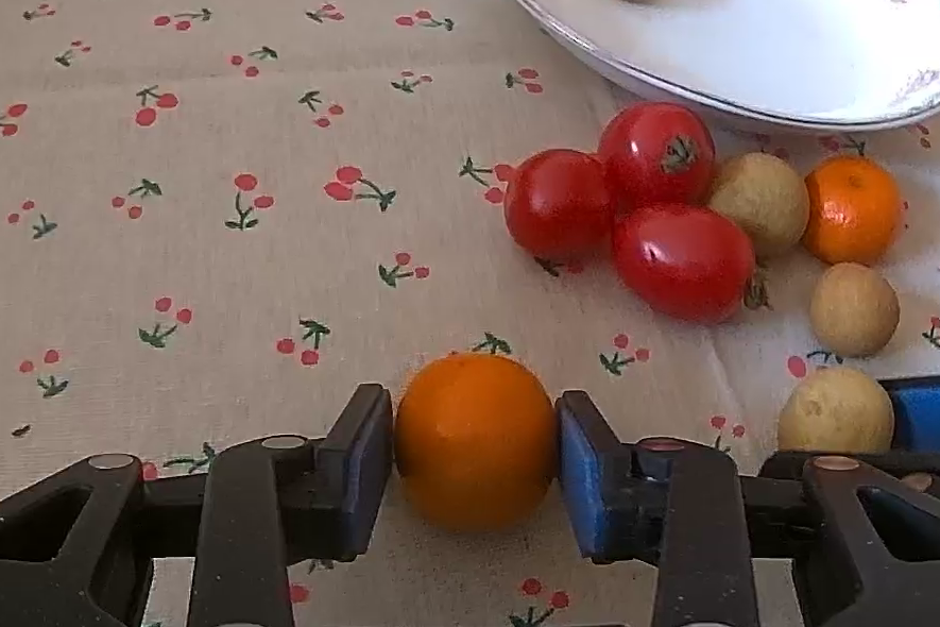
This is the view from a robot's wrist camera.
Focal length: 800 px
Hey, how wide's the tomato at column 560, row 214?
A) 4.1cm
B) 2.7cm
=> B
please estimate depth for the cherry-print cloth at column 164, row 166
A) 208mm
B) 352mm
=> A
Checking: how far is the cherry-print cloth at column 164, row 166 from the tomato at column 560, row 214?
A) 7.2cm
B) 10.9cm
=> B
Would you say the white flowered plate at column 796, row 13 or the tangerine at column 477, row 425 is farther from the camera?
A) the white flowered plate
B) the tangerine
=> A
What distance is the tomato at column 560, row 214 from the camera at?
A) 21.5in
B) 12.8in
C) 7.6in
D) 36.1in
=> C
